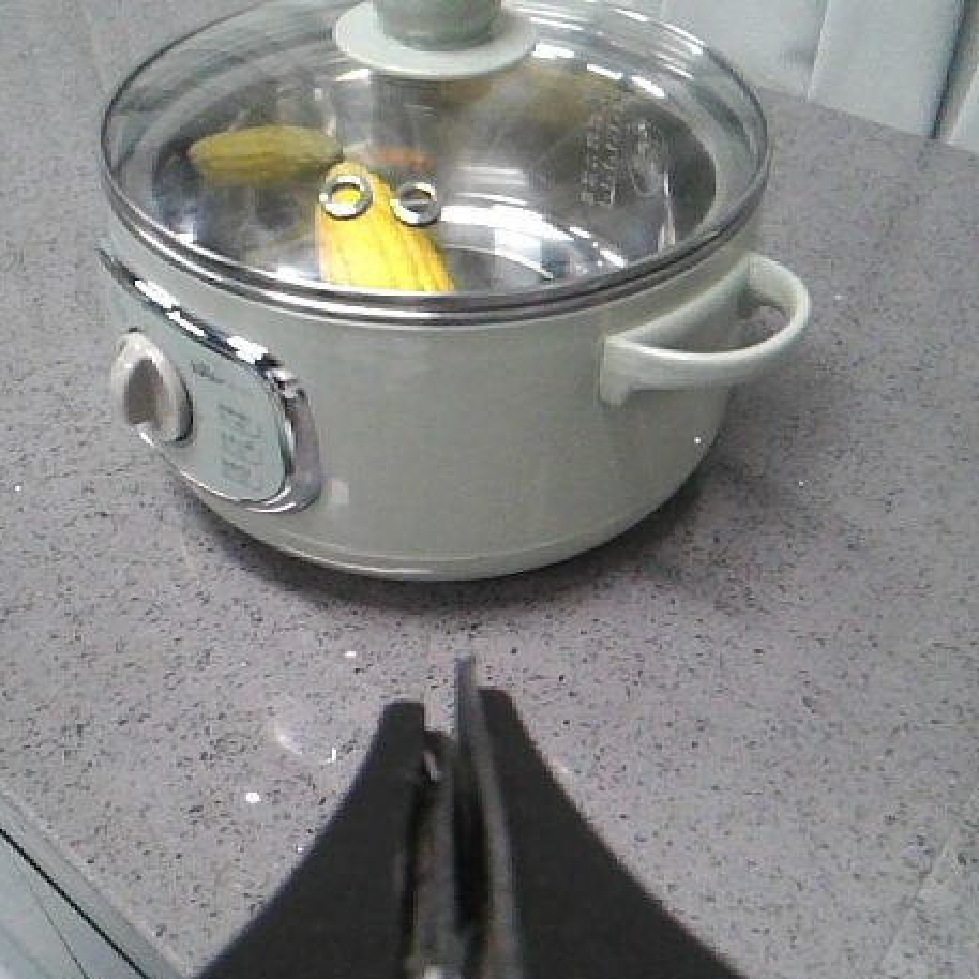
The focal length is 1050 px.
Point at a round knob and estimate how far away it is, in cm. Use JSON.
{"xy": [144, 380], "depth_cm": 35.1}
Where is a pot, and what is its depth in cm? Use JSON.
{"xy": [483, 423], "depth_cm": 32.6}
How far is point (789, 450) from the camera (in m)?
0.462
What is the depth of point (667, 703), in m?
0.369
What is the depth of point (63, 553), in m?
0.420
